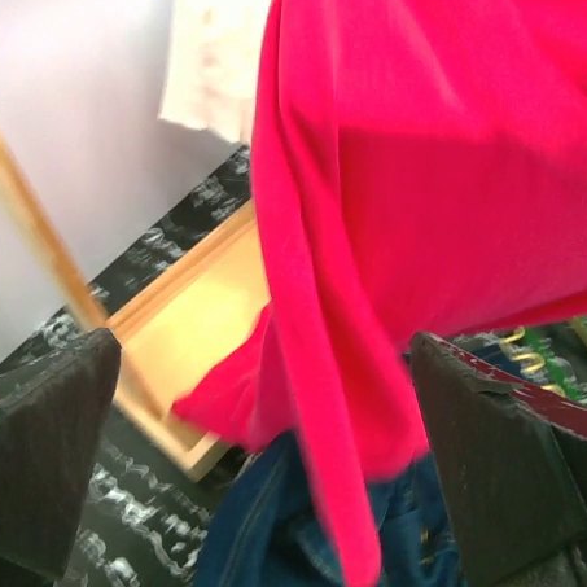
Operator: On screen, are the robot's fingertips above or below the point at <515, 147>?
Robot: below
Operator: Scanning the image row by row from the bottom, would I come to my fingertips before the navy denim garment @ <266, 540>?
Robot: no
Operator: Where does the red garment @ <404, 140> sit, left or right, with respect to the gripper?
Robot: right
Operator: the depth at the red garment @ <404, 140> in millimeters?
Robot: 185
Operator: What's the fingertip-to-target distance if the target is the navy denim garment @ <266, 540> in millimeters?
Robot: 296
